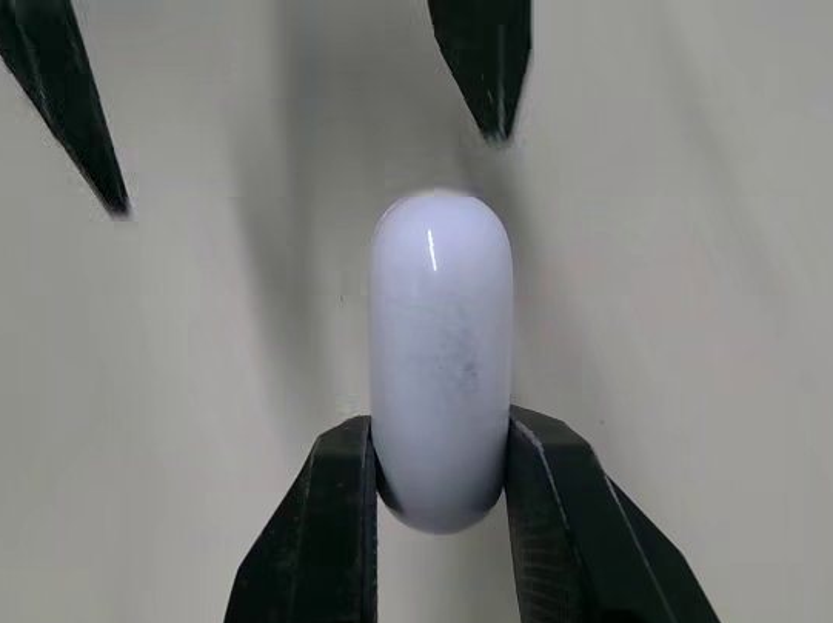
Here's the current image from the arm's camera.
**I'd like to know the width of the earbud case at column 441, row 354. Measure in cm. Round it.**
It's about 2 centimeters across.

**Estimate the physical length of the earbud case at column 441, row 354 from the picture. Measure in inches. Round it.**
Approximately 2 inches.

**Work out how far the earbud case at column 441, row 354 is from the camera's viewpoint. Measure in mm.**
Roughly 77 millimeters from the viewpoint.

